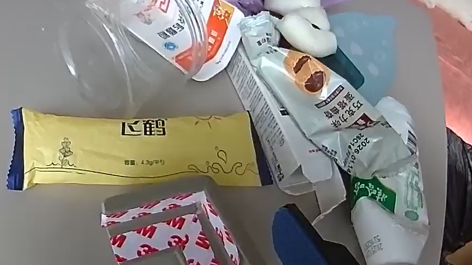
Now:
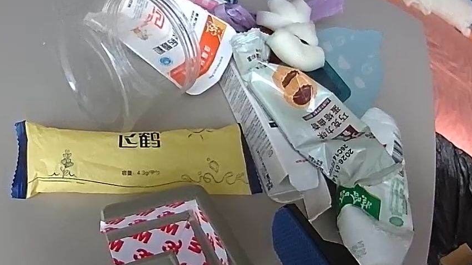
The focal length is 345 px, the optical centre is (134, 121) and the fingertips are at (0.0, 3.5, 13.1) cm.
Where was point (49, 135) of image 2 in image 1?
[47, 122]
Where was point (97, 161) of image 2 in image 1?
[98, 149]
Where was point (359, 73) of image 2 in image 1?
[372, 59]
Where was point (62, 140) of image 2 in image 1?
[61, 128]
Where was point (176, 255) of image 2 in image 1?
[182, 251]
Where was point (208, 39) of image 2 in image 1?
[215, 23]
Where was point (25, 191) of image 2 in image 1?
[21, 182]
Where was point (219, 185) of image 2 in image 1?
[228, 176]
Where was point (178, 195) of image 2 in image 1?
[184, 186]
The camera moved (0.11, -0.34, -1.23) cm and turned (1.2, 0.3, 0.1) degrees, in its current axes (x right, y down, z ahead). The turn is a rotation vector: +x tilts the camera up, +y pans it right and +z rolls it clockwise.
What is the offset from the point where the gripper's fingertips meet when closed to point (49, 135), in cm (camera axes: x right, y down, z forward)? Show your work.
Same point in image 1: (47, 122)
Lens distortion: small
With the camera's turn undone = (47, 122) rotated by (-1.2, -0.3, -0.1) degrees = (45, 129)
Shift in y = 129 - 135 = -6 px, too small to triangulate
Depth by eye: about 19.1 cm
Right of the camera = (x - centre x) * depth / focal length = (49 - 134) * 19.1 / 345 = -4.7 cm
Down from the camera = (y - centre y) * depth / focal length = (135 - 121) * 19.1 / 345 = 0.8 cm
From the fingertips = (right, down, depth) - fingertips = (-4.7, 0.8, 19.1) - (0.0, 3.5, 13.1) = (-4.7, -2.7, 6.0) cm
Between the fingers? no
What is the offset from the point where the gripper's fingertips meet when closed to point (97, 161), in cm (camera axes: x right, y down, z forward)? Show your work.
Same point in image 1: (98, 149)
Lens distortion: small
With the camera's turn undone = (98, 149) rotated by (-1.2, -0.3, -0.1) degrees = (96, 156)
Shift in y = 156 - 161 = -5 px, too small to triangulate
Depth by eye: about 18.7 cm
Right of the camera = (x - centre x) * depth / focal length = (97 - 134) * 18.7 / 345 = -2.0 cm
Down from the camera = (y - centre y) * depth / focal length = (161 - 121) * 18.7 / 345 = 2.2 cm
From the fingertips = (right, down, depth) - fingertips = (-2.0, 2.2, 18.7) - (0.0, 3.5, 13.1) = (-2.0, -1.3, 5.6) cm
Between the fingers? no
